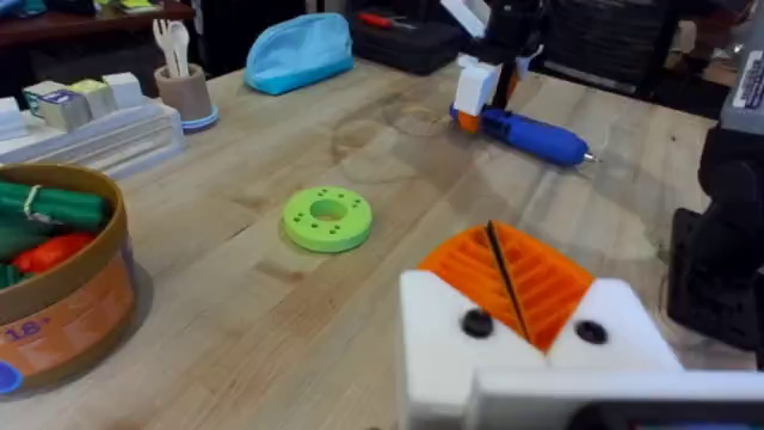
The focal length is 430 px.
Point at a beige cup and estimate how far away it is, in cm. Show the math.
Pixel: (184, 93)
Edge pixels: (161, 97), (206, 86)
Span in pixels = √((206 - 161)² + (97 - 86)²) = 46 px
Physical span ≈ 5.6 cm
Depth = focal length · physical span / span in pixels = 430 · 5.6 / 46 = 52.3 cm
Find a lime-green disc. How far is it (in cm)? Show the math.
Pixel: (327, 213)
Edge pixels: (283, 219), (371, 219)
Span in pixels = 371 - 283 = 88 px
Physical span ≈ 8.6 cm
Depth = focal length · physical span / span in pixels = 430 · 8.6 / 88 = 42.0 cm
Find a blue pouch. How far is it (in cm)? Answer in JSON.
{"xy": [301, 54], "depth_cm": 70.8}
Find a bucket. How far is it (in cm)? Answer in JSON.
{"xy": [67, 308], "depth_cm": 25.6}
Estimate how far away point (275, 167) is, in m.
0.524
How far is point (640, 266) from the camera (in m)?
0.443
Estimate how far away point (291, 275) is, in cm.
38.7
